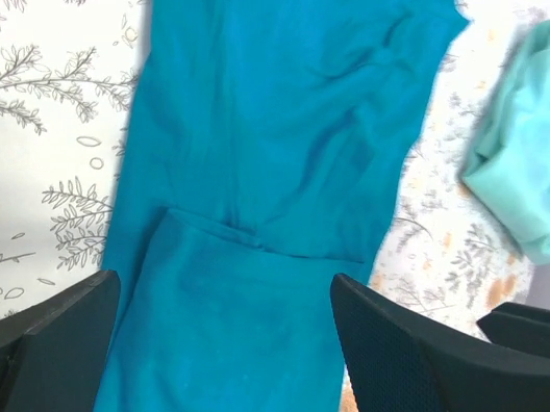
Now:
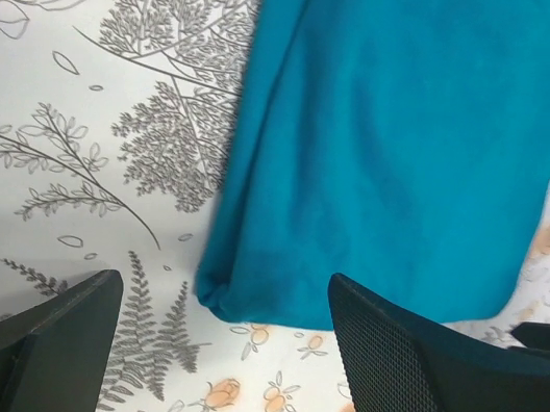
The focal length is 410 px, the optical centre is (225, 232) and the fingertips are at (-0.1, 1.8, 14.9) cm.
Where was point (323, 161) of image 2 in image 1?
out of view
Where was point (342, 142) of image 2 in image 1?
[151, 411]
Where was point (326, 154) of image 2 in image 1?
out of view
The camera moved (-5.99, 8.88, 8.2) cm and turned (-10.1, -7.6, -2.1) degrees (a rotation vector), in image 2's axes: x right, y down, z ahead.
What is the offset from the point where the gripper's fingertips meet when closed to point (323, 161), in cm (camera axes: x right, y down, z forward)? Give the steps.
In image 1: out of view, so can't triangulate
Depth by eye ≈ 15.6 cm
Right of the camera = (x - centre x) * depth / focal length = (323 - 225) * 15.6 / 410 = 3.7 cm
Down from the camera = (y - centre y) * depth / focal length = (161 - 232) * 15.6 / 410 = -2.7 cm
From the fingertips = (right, down, depth) - fingertips = (3.7, -2.7, 15.6) - (-0.1, 1.8, 14.9) = (3.8, -4.5, 0.7) cm
Between the fingers? no
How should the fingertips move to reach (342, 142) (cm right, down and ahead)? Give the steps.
In image 1: (151, 411)
Lens distortion: small
Without the rotation = (151, 411) rotated by (10.1, 7.6, 2.1) degrees = (204, 327)
Disparity in y = 327 - 142 = 185 px
Pixels from centre = 327 - 232 = 95 px
Depth = (focal length * move down - pixels from centre * move ahead) / disparity = (410 * 8.88 - 95 * 8.2) / 185 = (3640.8 - 779) / 185 = 2861.8 / 185 = 15.5 cm
Right of the camera = (x - centre x) * depth / focal length = (342 - 225) * 15.5 / 410 = 4.4 cm
Down from the camera = (y - centre y) * depth / focal length = (142 - 232) * 15.5 / 410 = -3.4 cm
From the fingertips = (right, down, depth) - fingertips = (4.4, -3.4, 15.5) - (-0.1, 1.8, 14.9) = (4.5, -5.2, 0.6) cm
Between the fingers? no
